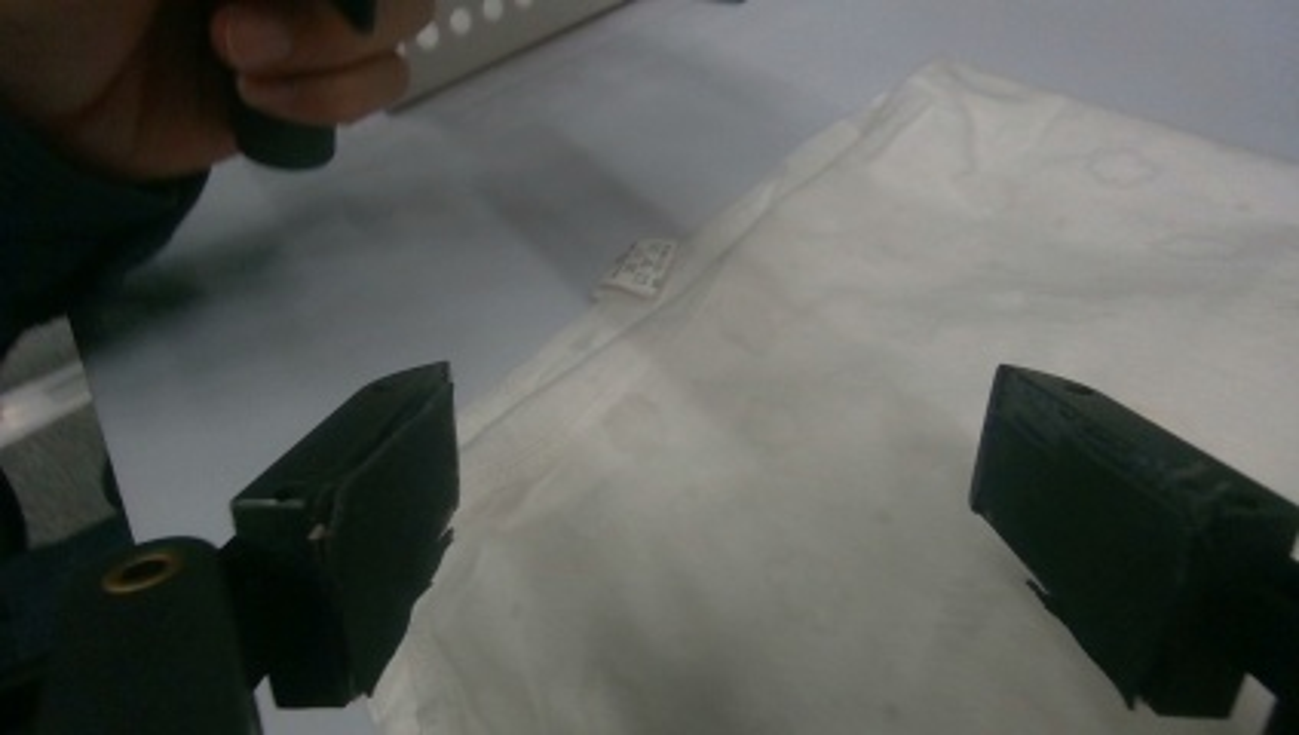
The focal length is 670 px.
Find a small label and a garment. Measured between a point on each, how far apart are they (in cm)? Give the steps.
Small label: pixel (638, 274), depth ≈ 20.1 cm
Garment: pixel (87, 222), depth ≈ 16.7 cm
Offset across the image ≈ 13.9 cm
Depth offset = 20.1 - 16.7 = 3.4 cm
Distance = √(offset across the image² + depth offset²) = √(13.9² + 3.4²) = 14.3 cm
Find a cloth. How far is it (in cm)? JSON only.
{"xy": [727, 571], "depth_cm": 13.7}
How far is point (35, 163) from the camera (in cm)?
15.1
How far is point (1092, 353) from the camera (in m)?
0.138
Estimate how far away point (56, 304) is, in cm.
20.4
